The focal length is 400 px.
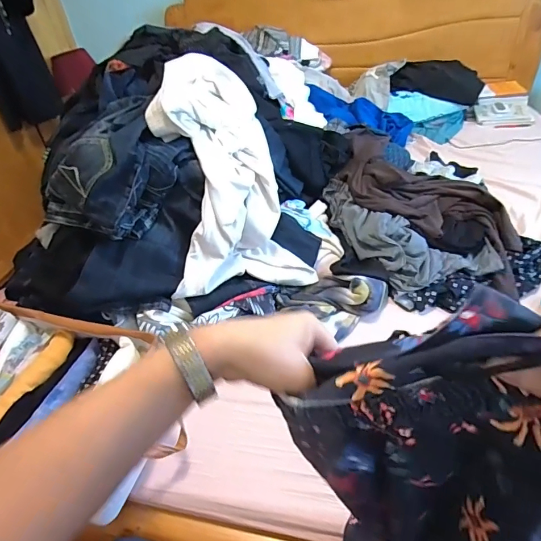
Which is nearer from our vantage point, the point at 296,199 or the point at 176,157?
the point at 176,157

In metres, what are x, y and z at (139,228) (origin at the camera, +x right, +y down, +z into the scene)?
(-0.271, -0.087, 0.824)

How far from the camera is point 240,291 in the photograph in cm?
90.4

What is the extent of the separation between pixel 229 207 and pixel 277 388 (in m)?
0.563

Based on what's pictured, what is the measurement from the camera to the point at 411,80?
1665 millimetres

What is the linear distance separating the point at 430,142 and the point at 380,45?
620 millimetres

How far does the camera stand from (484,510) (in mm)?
342

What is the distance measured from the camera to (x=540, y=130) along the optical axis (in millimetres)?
1580

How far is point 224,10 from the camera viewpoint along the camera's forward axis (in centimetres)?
182.4

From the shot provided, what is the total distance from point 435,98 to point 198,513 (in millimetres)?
1685

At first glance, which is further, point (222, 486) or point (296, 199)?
point (296, 199)

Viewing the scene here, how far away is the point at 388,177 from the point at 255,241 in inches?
18.14

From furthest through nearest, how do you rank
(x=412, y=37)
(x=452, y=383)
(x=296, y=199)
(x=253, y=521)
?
1. (x=412, y=37)
2. (x=296, y=199)
3. (x=253, y=521)
4. (x=452, y=383)

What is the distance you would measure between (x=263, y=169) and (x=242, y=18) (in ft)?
4.448

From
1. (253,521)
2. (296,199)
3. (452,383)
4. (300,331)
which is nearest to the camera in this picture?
(452,383)

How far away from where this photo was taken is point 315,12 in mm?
1831

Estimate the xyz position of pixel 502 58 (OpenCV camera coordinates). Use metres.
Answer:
(0.998, -0.910, 1.712)

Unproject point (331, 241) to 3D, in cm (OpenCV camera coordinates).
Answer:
(16.0, -7.5, 104.4)

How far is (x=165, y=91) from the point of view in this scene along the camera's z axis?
2.686 ft

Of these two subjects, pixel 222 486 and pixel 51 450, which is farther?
pixel 222 486

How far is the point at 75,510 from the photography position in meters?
0.289

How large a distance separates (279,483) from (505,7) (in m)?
1.955

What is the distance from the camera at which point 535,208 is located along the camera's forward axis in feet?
3.931
